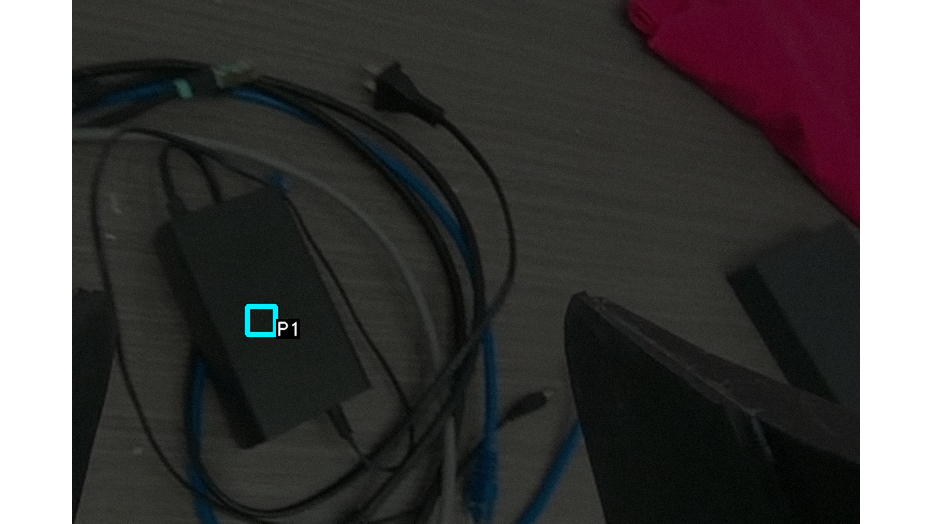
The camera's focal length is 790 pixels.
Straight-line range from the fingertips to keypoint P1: 19.3 cm.
